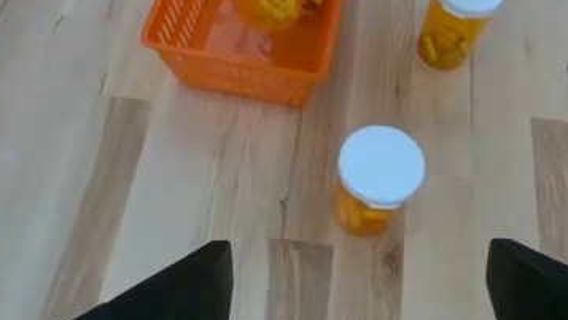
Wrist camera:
Query: Compare the depth of the spot at [285, 196] and the spot at [541, 18]; which is closer to the camera?
Result: The spot at [285, 196].
Query: Work out how far the spot at [487, 183] is from the camera's viewpoint.
Result: 33.7 centimeters.
Query: distance camera the spot at [428, 295]
Result: 30.4 centimeters.
Query: What's the distance between the spot at [34, 196] and the spot at [53, 247]?
Result: 3.7 centimeters.
Query: Find the depth of the spot at [51, 282].
Result: 30.4 centimeters.
